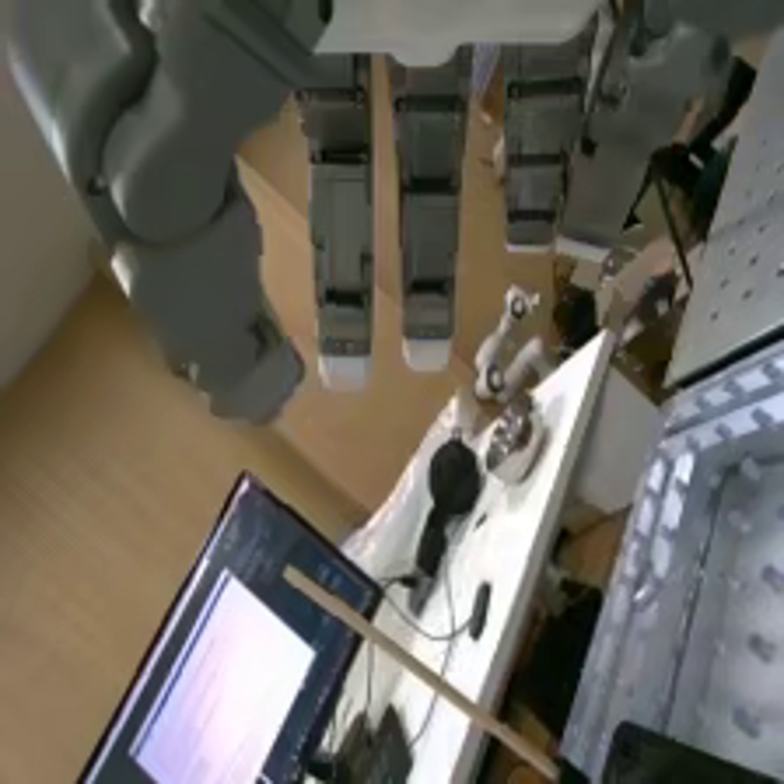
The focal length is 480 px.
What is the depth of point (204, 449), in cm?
249.8
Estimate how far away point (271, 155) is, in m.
3.065
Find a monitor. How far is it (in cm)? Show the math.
Location: (229, 656)
Endpoints: (159, 627), (329, 717)
Apparent span = √((329 − 159)² + (717 − 627)²) = 192 px
True span ≈ 33.2 cm
Distance from the camera = focal length × true span / apparent span = 480 × 33.2 / 192 = 83.0 cm
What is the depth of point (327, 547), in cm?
89.7
